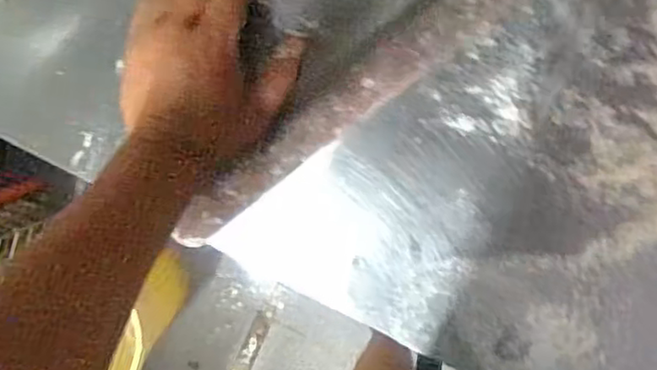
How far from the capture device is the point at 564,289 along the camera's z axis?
46.5 cm

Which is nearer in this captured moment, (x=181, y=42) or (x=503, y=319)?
(x=181, y=42)

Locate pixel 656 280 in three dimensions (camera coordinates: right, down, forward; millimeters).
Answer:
(227, 65, 457)

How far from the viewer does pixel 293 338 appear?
143.1 centimetres

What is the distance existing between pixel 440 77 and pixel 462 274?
0.463 ft

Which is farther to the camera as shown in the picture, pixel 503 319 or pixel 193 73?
pixel 503 319

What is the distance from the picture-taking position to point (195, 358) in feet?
4.75

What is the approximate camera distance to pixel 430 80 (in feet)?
1.46

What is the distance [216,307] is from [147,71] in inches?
40.61

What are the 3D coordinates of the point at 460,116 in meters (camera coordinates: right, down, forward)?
(0.091, -0.048, 0.451)

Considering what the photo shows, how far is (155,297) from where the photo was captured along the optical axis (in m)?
1.37

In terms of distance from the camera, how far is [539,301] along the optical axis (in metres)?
0.47

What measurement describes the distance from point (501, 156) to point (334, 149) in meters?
0.12

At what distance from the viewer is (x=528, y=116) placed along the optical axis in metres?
0.45

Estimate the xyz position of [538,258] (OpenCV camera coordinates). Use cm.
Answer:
(14.7, 5.0, 46.4)

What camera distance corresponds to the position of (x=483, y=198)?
46.2cm

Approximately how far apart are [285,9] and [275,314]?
103.9 centimetres

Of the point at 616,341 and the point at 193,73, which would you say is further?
the point at 616,341

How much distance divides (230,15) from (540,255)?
0.27 m

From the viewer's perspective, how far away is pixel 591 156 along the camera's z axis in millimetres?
446

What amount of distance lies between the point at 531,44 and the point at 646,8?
0.08 metres
